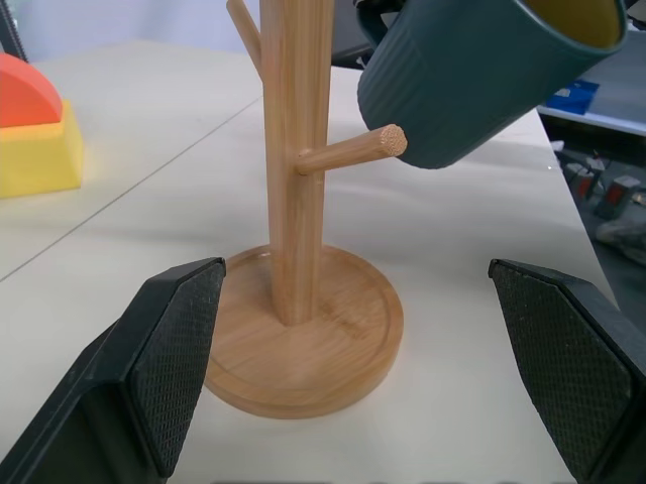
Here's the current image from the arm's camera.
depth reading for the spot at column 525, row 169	43.7 centimetres.
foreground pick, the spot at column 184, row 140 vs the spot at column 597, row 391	The spot at column 597, row 391.
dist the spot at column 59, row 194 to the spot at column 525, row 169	46.5 centimetres.
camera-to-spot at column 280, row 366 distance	21.2 centimetres.
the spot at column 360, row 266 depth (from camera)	27.3 centimetres.
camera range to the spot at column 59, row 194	34.2 centimetres.
